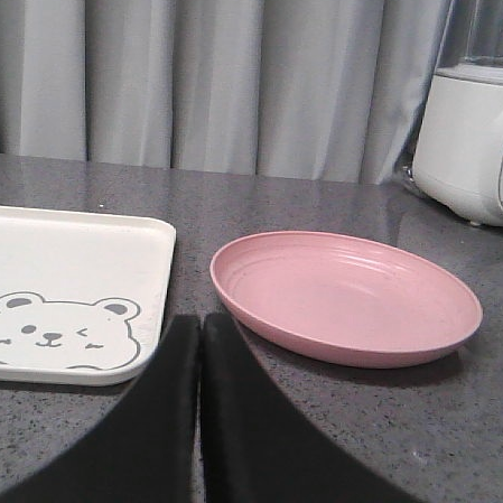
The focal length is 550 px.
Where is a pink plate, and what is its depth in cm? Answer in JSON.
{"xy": [345, 296], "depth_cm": 44.5}
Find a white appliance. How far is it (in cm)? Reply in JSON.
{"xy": [501, 146], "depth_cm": 60.1}
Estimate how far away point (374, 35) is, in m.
0.768
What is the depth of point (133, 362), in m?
0.341
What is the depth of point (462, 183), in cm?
65.3
